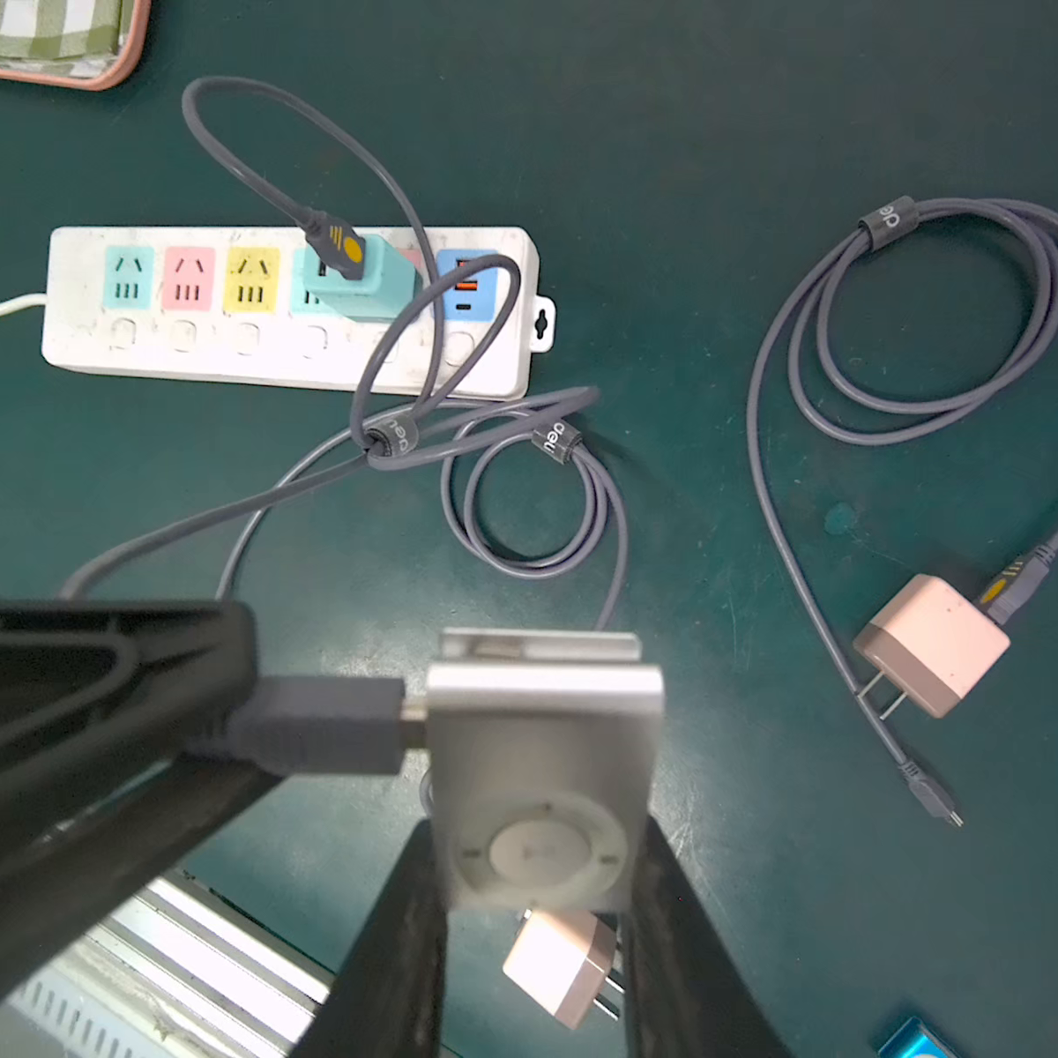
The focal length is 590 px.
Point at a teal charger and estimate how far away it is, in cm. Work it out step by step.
Position in the image: (367, 299)
Edges: (307, 291), (415, 270)
Span in pixels = sqrt((415 - 307)**2 + (291 - 270)**2) = 110 px
True span ~ 5.2 cm
Depth = focal length * true span / span in pixels = 590 * 5.2 / 110 = 27.9 cm
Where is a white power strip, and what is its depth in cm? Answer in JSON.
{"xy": [167, 302], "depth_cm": 34.7}
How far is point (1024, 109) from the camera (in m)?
0.278
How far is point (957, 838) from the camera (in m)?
0.276
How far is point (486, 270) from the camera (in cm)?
30.2
